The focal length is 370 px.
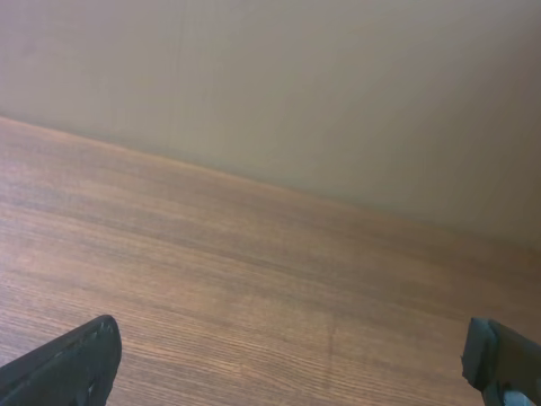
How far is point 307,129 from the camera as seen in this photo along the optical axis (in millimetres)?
599

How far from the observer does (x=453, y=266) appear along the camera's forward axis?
1.690ft

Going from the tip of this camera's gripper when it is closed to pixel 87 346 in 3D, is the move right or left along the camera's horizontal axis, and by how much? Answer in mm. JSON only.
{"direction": "left", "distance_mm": 47}

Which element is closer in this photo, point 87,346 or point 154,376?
point 87,346

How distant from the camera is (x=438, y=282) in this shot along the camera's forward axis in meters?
0.47

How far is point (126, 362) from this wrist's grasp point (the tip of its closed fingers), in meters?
0.24

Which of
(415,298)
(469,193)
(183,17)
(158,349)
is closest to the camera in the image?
(158,349)

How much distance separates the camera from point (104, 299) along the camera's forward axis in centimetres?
33.4

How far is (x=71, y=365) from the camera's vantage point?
78 millimetres

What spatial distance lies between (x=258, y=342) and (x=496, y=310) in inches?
12.54

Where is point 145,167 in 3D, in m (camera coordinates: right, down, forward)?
(-0.193, -0.056, 0.587)

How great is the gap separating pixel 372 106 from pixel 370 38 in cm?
10.0

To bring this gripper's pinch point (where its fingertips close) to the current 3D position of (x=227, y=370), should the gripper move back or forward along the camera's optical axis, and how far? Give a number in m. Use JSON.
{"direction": "forward", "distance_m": 0.200}

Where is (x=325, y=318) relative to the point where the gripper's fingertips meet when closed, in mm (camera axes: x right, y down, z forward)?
(49, 83, 273)

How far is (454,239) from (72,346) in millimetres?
628

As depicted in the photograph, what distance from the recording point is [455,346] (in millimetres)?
368

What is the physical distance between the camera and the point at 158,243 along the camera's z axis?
1.388ft

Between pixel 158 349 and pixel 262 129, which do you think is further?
pixel 262 129

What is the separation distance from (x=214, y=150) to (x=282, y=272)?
0.29 meters

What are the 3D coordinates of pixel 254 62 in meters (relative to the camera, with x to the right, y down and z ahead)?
(-0.024, -0.216, 0.564)

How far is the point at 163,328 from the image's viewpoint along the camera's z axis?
1.046ft

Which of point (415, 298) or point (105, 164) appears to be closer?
point (415, 298)

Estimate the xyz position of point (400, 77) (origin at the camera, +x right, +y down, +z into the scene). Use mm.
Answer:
(200, -193, 544)

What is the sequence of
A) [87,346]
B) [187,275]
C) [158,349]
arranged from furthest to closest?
1. [187,275]
2. [158,349]
3. [87,346]

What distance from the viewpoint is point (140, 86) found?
1.983ft

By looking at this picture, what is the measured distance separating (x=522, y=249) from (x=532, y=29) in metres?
0.37

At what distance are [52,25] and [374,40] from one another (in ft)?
1.61
